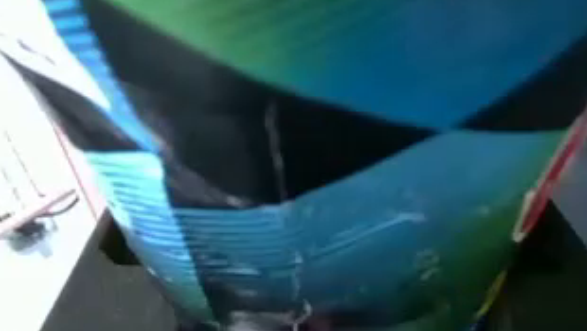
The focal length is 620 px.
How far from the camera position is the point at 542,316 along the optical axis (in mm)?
82

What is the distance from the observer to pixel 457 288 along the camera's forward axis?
76 millimetres

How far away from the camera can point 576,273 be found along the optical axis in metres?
0.088

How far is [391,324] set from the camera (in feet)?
0.259

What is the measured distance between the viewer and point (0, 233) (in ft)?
3.628

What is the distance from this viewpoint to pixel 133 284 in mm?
86

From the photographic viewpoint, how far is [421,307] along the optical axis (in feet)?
0.252
